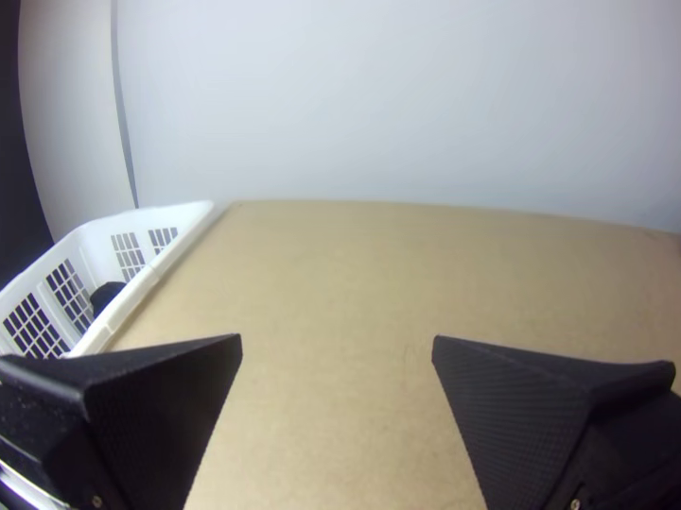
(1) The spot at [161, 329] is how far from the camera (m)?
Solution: Around 0.289 metres.
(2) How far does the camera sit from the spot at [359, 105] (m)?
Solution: Around 0.587 metres.
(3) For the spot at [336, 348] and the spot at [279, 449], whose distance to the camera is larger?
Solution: The spot at [336, 348].
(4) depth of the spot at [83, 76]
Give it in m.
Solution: Around 0.588 metres.
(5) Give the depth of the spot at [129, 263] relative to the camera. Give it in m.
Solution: Around 0.604 metres.
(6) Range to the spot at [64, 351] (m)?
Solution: Around 0.473 metres.
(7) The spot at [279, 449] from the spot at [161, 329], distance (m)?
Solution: Around 0.181 metres.
